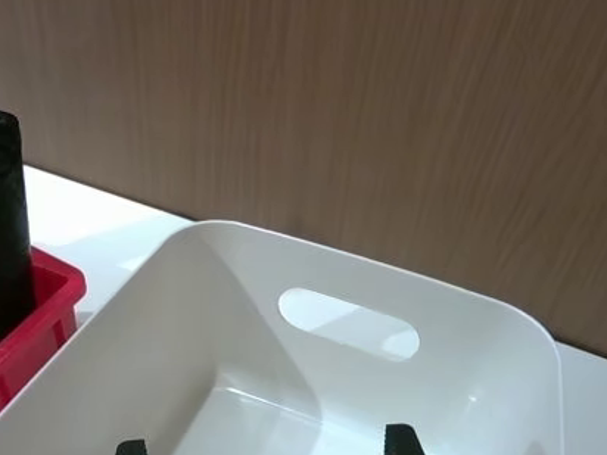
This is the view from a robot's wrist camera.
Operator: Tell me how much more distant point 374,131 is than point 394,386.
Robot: ~74 millimeters
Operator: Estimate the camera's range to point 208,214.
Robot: ~497 millimeters
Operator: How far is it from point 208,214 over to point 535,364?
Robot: ~305 millimeters
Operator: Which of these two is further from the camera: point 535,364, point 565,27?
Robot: point 565,27
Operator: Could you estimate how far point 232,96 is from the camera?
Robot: ~426 millimeters
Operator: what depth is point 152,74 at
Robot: ~441 millimeters
